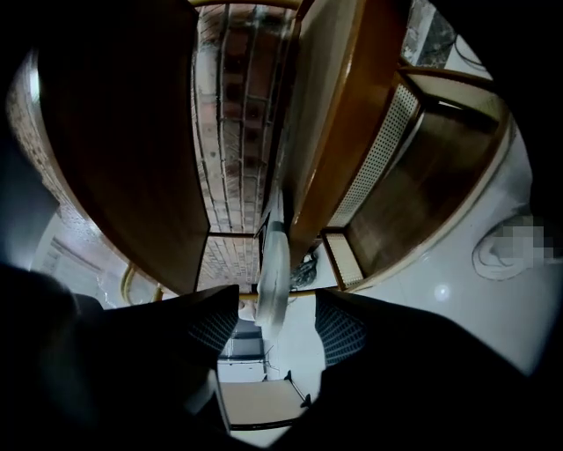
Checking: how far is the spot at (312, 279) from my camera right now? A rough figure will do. 90 centimetres
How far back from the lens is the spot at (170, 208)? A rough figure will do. 21 centimetres
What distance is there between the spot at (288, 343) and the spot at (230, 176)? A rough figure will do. 196 centimetres
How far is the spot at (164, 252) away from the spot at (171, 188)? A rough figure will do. 12 centimetres
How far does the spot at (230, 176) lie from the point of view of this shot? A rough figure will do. 43 centimetres
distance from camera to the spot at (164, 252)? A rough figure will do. 19 centimetres
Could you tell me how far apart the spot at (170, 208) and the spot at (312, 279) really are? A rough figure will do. 93 centimetres
